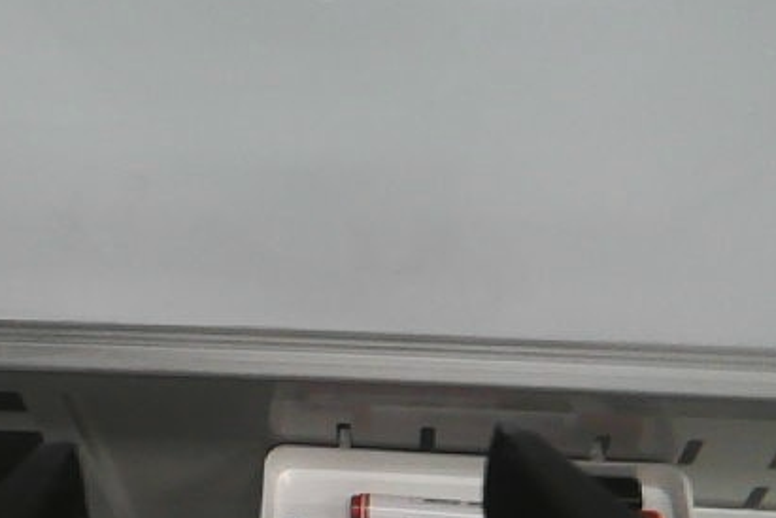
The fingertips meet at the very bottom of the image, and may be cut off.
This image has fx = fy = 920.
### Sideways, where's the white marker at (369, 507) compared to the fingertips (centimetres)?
4.2 cm to the right

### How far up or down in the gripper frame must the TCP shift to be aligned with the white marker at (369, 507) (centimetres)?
19.7 cm down

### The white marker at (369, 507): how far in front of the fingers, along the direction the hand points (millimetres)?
266 mm

